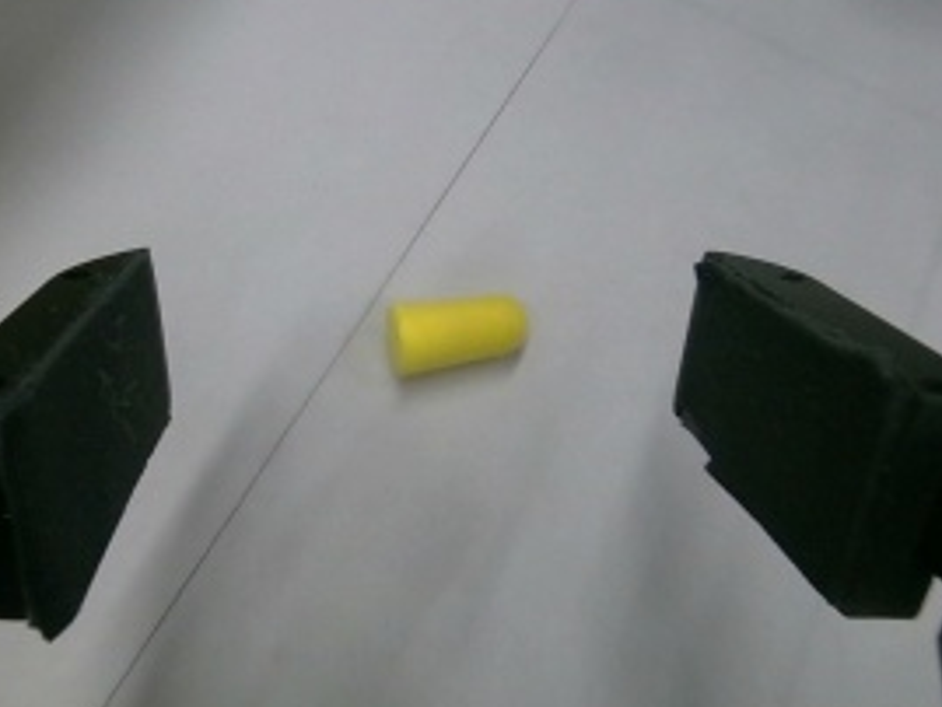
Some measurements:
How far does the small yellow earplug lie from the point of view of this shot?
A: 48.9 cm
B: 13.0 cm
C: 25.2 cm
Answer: B: 13.0 cm
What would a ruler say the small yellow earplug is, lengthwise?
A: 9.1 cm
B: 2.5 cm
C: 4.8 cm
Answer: B: 2.5 cm
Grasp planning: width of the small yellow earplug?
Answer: 1.2 cm
